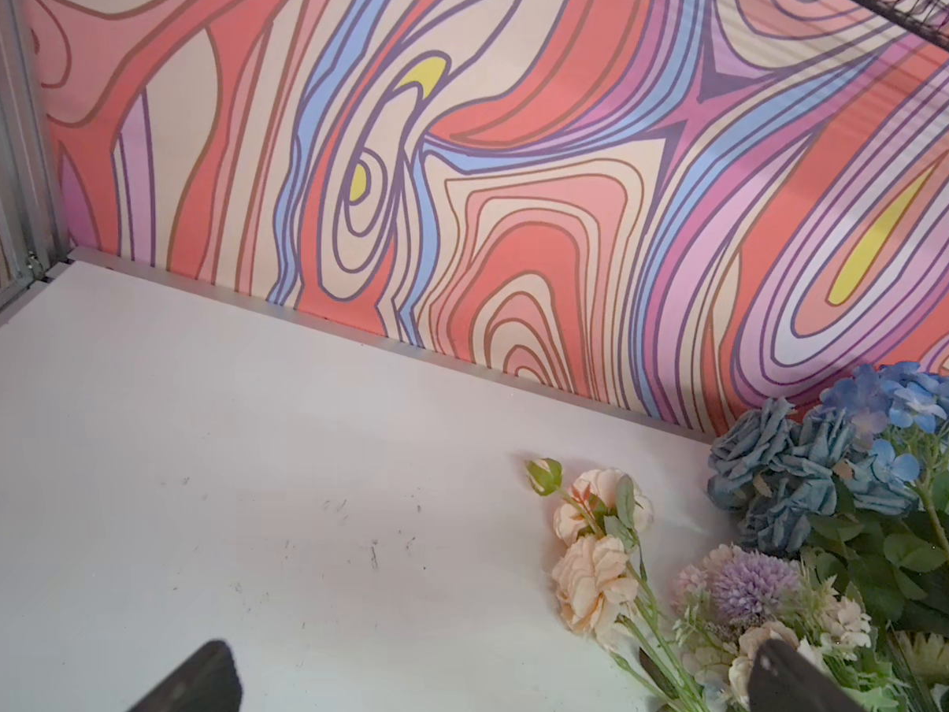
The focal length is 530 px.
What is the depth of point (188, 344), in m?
0.448
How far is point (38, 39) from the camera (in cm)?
40.0
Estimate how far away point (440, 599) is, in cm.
36.8
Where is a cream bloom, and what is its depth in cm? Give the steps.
Location: (595, 589)
Edges: (555, 565), (629, 602)
Size in the image = sqrt((629 - 555)**2 + (602 - 565)**2) = 83 px
Actual size ~ 5.5 cm
Distance = focal length * actual size / size in the image = 530 * 5.5 / 83 = 35.1 cm
